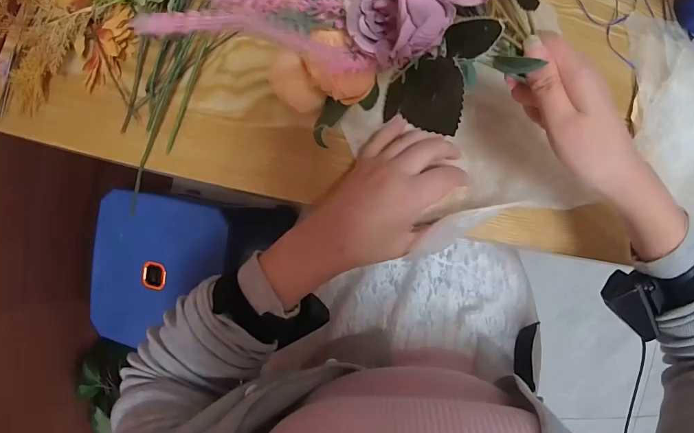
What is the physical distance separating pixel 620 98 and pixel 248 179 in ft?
1.309

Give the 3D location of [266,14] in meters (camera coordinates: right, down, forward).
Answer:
(-0.037, -0.083, 0.159)

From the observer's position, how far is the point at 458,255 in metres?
0.512

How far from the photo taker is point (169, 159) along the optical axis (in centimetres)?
39.3

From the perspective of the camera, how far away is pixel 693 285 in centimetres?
23.0

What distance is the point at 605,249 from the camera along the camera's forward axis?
37.1 cm

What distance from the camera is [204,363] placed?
0.329 meters

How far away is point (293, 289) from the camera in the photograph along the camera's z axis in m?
0.332

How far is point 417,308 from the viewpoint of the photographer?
0.457 metres

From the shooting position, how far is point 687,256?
230mm

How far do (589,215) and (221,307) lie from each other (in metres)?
0.352

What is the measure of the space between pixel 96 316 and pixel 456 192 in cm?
68.9

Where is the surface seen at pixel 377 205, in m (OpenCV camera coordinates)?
(0.023, -0.009, 0.320)

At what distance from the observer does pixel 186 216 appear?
68.3cm

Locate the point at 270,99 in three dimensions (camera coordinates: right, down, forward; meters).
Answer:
(-0.075, -0.109, 0.385)
